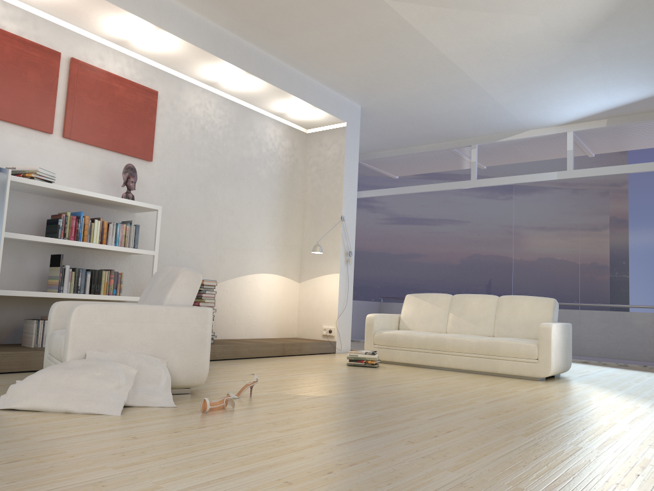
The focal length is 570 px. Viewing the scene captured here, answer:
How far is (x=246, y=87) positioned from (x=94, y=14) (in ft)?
6.66

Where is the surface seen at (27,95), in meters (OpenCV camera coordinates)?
(-2.71, -1.36, 5.14)

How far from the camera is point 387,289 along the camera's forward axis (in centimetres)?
1423

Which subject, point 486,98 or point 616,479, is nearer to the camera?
point 616,479

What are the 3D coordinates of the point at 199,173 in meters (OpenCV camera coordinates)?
(-1.52, -0.86, 6.77)

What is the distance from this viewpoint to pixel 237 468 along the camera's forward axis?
7.00 feet

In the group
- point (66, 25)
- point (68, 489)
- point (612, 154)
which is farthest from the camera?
point (612, 154)

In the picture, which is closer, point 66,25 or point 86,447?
point 86,447

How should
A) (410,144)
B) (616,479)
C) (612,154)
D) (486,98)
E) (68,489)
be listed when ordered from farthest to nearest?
(612,154) > (410,144) > (486,98) > (616,479) > (68,489)

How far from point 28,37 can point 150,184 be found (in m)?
1.79

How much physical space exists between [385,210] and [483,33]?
853 cm

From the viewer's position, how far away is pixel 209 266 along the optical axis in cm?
686

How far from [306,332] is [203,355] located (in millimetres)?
4348

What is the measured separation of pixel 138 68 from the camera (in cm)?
612

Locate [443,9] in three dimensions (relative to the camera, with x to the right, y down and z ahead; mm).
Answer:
(1147, -2322, 5573)

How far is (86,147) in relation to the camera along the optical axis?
5.62 m

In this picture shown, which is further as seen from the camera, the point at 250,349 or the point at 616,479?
the point at 250,349

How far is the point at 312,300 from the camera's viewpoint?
8.03 meters

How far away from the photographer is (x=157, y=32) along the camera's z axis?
18.4ft

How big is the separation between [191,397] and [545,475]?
87.3 inches

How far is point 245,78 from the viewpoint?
6661 mm

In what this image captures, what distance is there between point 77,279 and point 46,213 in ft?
2.41

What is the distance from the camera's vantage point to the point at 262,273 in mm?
7597
